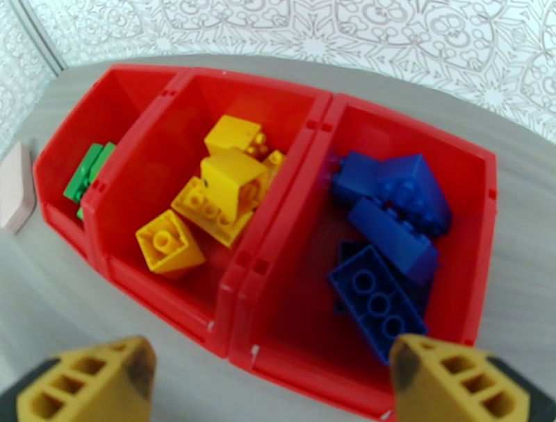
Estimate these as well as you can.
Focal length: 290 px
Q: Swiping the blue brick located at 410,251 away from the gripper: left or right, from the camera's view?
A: right
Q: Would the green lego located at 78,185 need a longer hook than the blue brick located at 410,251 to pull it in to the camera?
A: yes
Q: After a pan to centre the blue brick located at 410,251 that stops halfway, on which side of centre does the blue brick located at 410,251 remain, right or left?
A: right
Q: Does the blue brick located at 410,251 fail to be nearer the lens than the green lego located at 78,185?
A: no
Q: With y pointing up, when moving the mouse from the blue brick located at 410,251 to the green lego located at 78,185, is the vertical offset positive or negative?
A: positive
